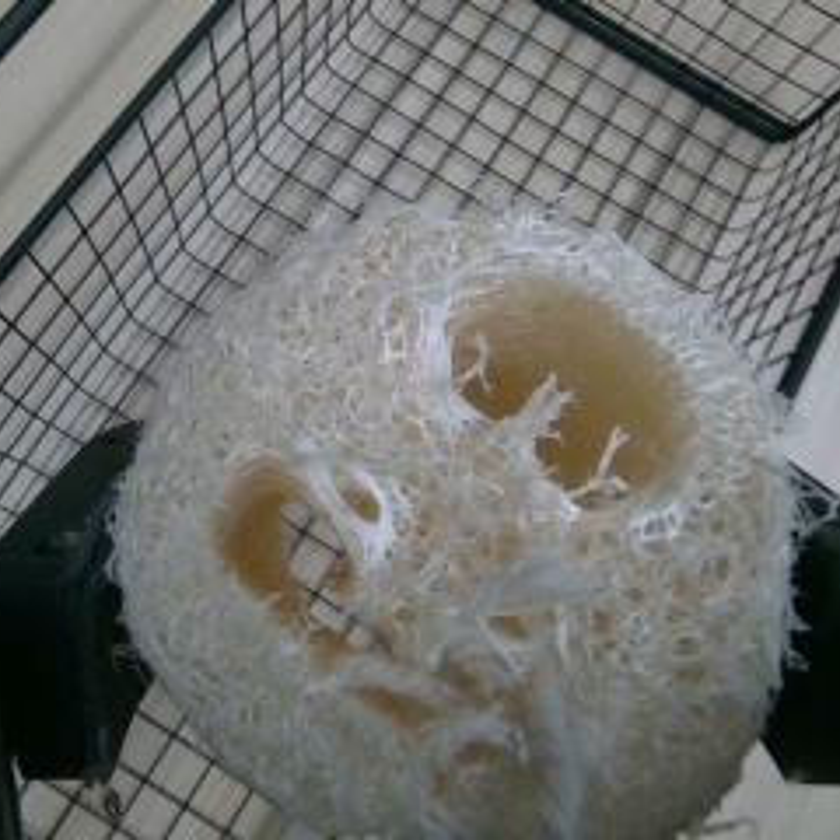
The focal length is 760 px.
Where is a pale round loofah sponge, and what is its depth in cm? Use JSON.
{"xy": [467, 526], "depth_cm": 5.4}
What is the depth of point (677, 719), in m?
0.05
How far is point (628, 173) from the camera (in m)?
0.25
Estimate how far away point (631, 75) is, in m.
0.26
